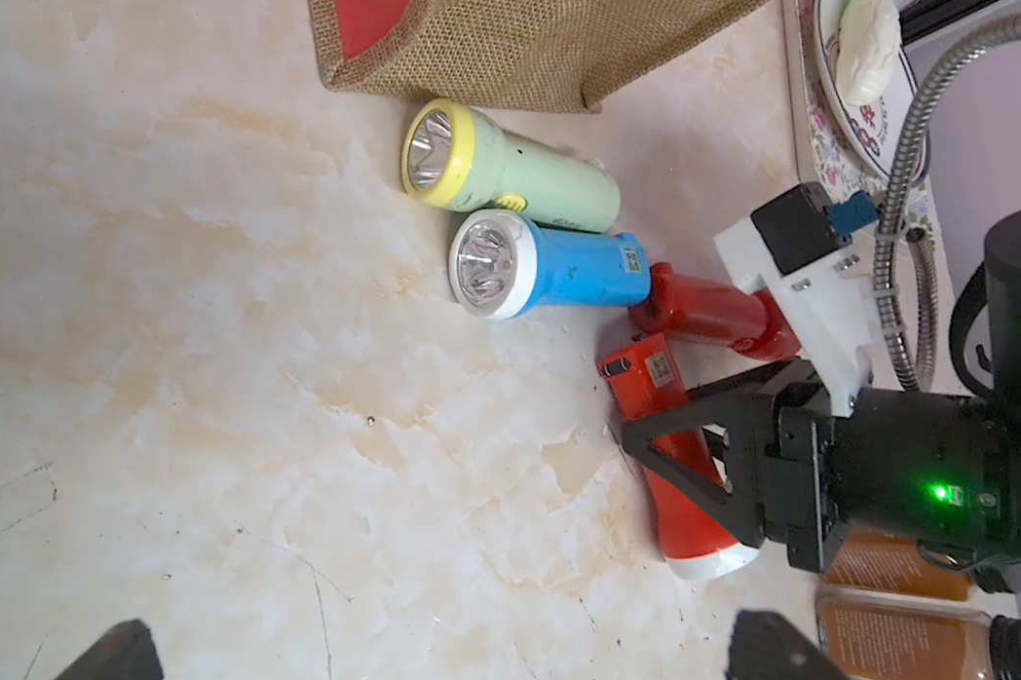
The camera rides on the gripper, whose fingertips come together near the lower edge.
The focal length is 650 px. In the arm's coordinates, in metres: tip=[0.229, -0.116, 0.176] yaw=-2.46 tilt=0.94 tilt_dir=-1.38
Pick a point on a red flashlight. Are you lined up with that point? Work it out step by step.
Red flashlight: pixel (700, 309)
Going straight down, the gripper lands at: (181, 585)
Gap right in the image ≈ 0.260 m
Gap up in the image ≈ 0.128 m
Image right, in the arm's axes = (cos(yaw), sin(yaw)) = (cos(-2.46), sin(-2.46)) = (-0.777, -0.630)
Image up, in the arm's axes = (-sin(yaw), cos(yaw)) = (0.630, -0.777)
Move = gap right · image right + gap up · image up = 0.260 · (-0.777, -0.630) + 0.128 · (0.630, -0.777) = (-0.121, -0.263) m
Goal = tip + move = (0.229, -0.116) + (-0.121, -0.263) = (0.108, -0.379) m
Distance to move = √((-0.121)² + (-0.263)²) = 0.289 m
Lined up (within 0.02 m)? 0.289 ≥ 0.02, so no
